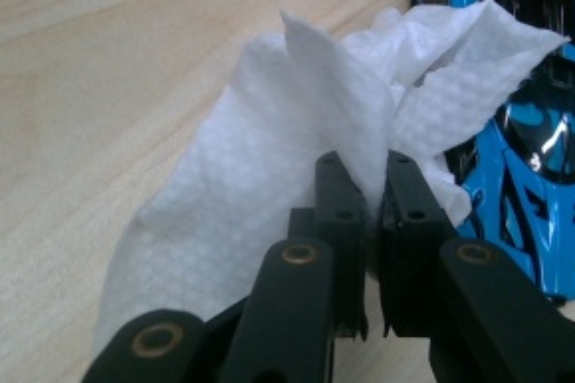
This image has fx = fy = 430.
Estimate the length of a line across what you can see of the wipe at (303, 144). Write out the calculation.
Real size ~ 10.8 cm
Endpoints: (142, 206), (557, 47)
Size in pixels = sqrt((557 - 142)**2 + (206 - 47)**2) = 444 px
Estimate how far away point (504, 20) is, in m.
0.10
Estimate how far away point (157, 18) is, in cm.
12.0
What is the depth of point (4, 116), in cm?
10.2
